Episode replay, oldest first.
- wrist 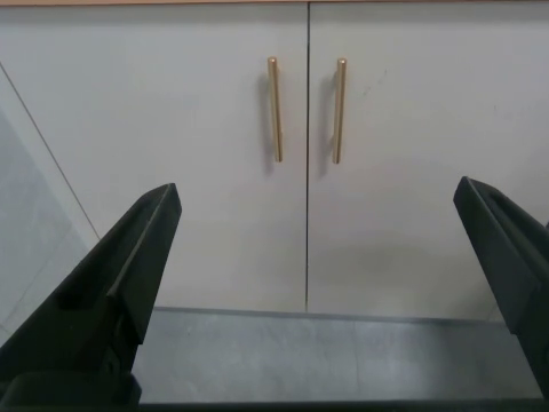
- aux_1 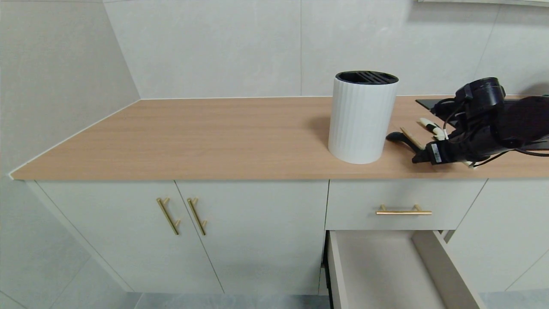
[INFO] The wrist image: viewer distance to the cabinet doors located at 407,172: 530 mm
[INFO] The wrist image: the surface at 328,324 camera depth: 903 mm
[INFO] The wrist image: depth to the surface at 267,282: 754 mm
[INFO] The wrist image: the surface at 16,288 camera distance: 568 mm
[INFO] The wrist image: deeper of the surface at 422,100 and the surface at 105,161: the surface at 105,161
